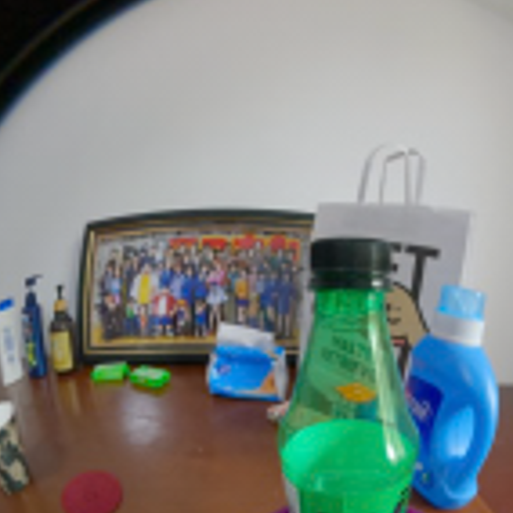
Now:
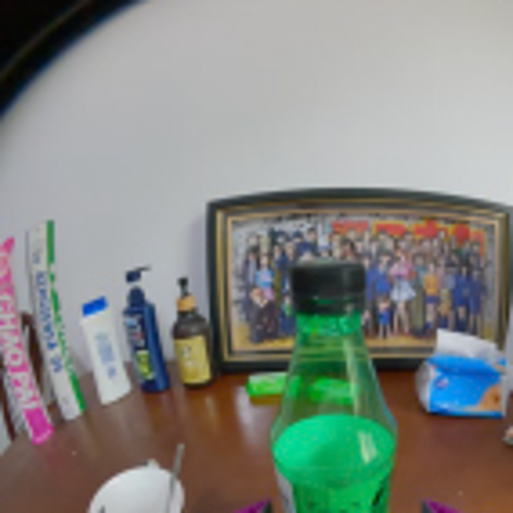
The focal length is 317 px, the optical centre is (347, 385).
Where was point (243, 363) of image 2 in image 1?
[97, 355]
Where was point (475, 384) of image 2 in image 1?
[253, 371]
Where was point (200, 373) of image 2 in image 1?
[65, 363]
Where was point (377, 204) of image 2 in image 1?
[205, 221]
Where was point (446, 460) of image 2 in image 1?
[205, 428]
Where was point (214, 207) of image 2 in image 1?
[89, 227]
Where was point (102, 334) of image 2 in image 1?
[7, 327]
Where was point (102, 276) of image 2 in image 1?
[17, 281]
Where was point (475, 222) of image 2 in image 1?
[292, 232]
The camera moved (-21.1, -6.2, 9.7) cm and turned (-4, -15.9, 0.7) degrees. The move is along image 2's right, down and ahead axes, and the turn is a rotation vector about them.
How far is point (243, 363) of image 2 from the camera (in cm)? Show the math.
In image 1: (97, 355)
Lens distortion: too large to triangulate
Estimated depth ≈ 60.4 cm
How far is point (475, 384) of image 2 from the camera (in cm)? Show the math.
In image 1: (253, 371)
Lens distortion: too large to triangulate
Estimated depth ≈ 47.1 cm
